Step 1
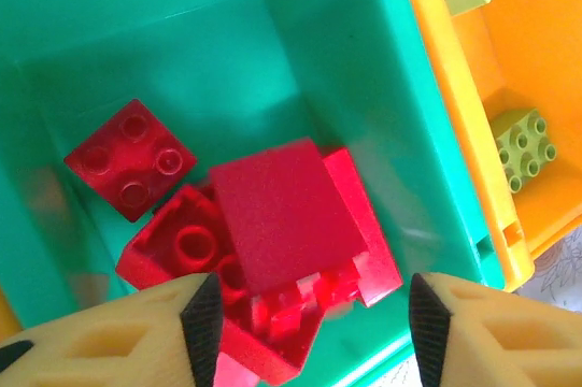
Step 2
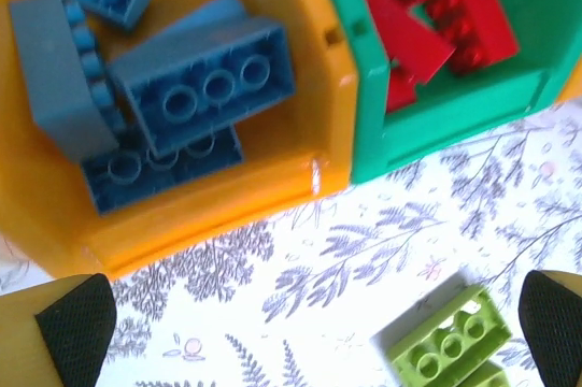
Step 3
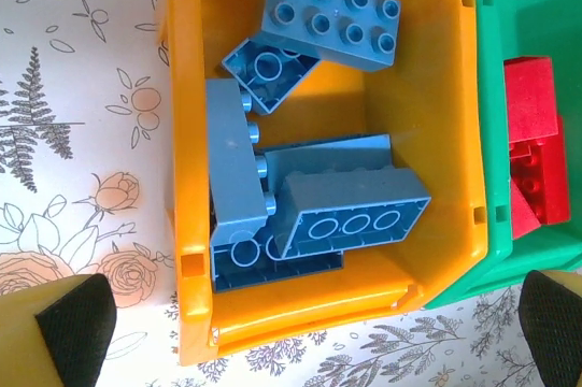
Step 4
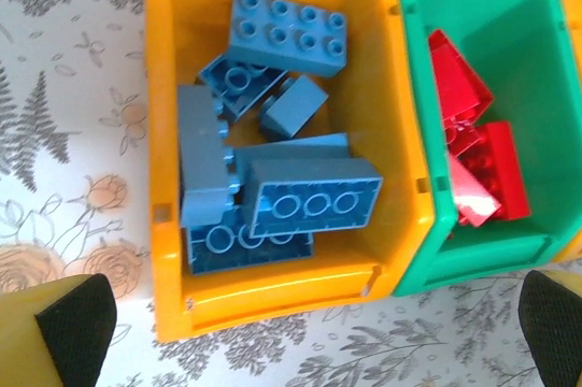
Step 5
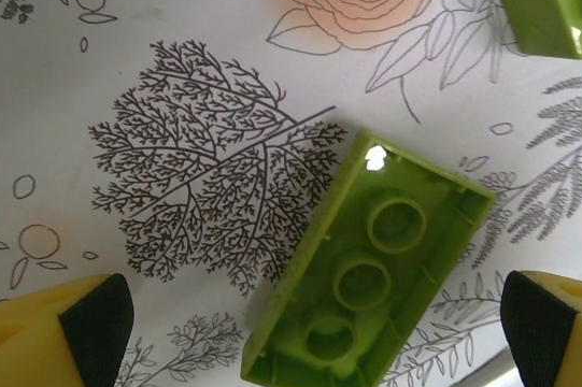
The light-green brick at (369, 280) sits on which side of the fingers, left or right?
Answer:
right
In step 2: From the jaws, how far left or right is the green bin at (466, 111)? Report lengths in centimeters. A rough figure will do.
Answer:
7 to the right
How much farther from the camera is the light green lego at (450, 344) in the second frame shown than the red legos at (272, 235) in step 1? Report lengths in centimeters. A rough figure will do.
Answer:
10
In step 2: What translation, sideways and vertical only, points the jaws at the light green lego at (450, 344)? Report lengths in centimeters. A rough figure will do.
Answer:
7 to the right, 12 down
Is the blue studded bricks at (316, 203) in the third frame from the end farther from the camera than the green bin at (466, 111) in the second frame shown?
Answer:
Nope
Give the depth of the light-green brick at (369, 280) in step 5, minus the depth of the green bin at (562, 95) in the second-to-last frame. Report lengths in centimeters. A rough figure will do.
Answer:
-15
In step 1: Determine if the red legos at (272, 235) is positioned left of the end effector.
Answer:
Yep
